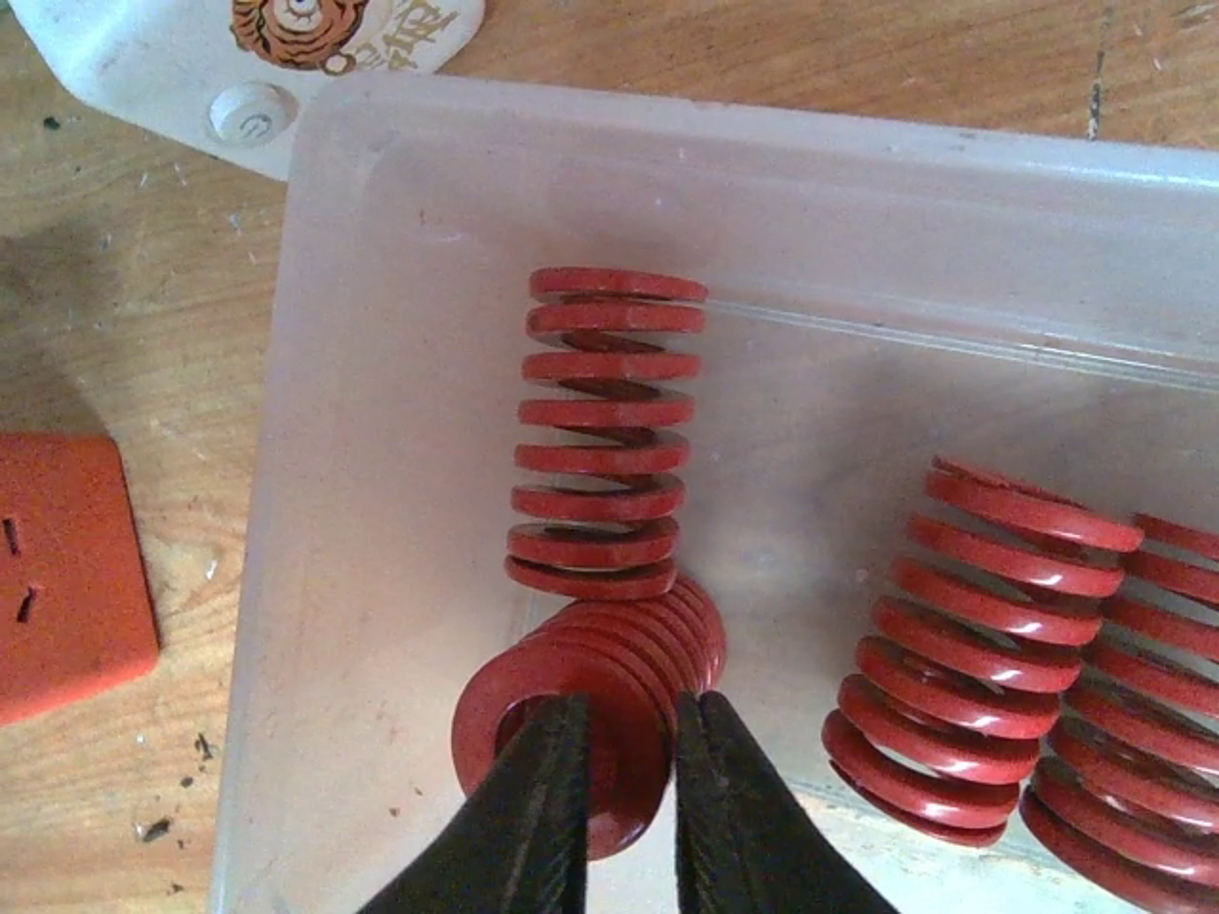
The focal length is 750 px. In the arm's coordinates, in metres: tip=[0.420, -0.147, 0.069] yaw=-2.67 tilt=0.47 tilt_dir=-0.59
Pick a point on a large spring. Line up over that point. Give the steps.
Large spring: at (610, 695)
Where the gripper would land: (628, 727)
Offset right in the picture ~ -0.002 m
Offset up in the picture ~ 0.005 m
Picture right, in the arm's axes = (cos(yaw), sin(yaw)) = (cos(-2.67), sin(-2.67)) = (-0.891, -0.454)
Picture up, in the arm's axes = (-sin(yaw), cos(yaw)) = (0.454, -0.891)
Move = offset right * picture right + offset up * picture up = -0.002 * (-0.891, -0.454) + 0.005 * (0.454, -0.891) = (0.004, -0.004) m
New position = tip + move = (0.420, -0.147) + (0.004, -0.004) = (0.424, -0.151) m
Length of the move = sqrt(0.004**2 + (-0.004)**2) = 0.006 m
Lined up before the move (within 0.02 m)? 0.006 < 0.02, so yes
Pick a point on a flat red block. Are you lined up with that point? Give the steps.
Flat red block: at (58, 572)
Where the gripper would land: (628, 727)
Offset right in the picture ~ -0.133 m
Offset up in the picture ~ 0.010 m
Picture right, in the arm's axes = (cos(yaw), sin(yaw)) = (cos(-2.67), sin(-2.67)) = (-0.891, -0.454)
Picture up, in the arm's axes = (-sin(yaw), cos(yaw)) = (0.454, -0.891)
Move = offset right * picture right + offset up * picture up = -0.133 * (-0.891, -0.454) + 0.010 * (0.454, -0.891) = (0.123, 0.051) m
New position = tip + move = (0.420, -0.147) + (0.123, 0.051) = (0.543, -0.096) m
Length of the move = sqrt(0.123**2 + 0.051**2) = 0.133 m
Lined up (within 0.02 m)? 0.133 >= 0.02, so no
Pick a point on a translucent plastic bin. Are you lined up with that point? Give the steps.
Translucent plastic bin: at (762, 172)
Where the gripper would land: (628, 727)
Offset right in the picture ~ 0.018 m
Offset up in the picture ~ 0.064 m
Picture right, in the arm's axes = (cos(yaw), sin(yaw)) = (cos(-2.67), sin(-2.67)) = (-0.891, -0.454)
Picture up, in the arm's axes = (-sin(yaw), cos(yaw)) = (0.454, -0.891)
Move = offset right * picture right + offset up * picture up = 0.018 * (-0.891, -0.454) + 0.064 * (0.454, -0.891) = (0.013, -0.065) m
New position = tip + move = (0.420, -0.147) + (0.013, -0.065) = (0.433, -0.212) m
Length of the move = sqrt(0.013**2 + (-0.065)**2) = 0.066 m
Lined up (within 0.02 m)? 0.066 >= 0.02, so no
